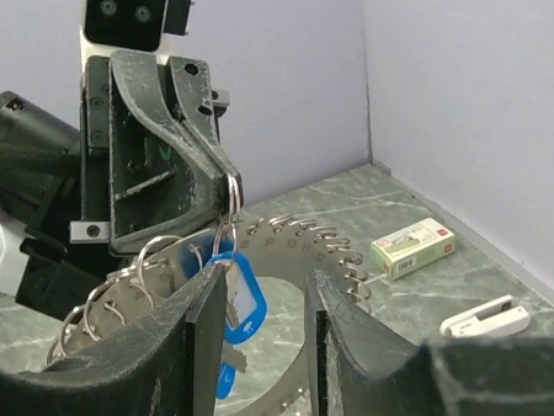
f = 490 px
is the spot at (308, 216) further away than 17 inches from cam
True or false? true
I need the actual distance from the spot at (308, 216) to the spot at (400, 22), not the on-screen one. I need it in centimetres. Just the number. 34.5
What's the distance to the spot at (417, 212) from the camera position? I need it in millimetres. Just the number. 810
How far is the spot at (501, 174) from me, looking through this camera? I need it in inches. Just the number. 26.2
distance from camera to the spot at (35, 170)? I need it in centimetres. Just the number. 29.1
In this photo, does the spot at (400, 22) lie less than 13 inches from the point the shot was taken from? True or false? false
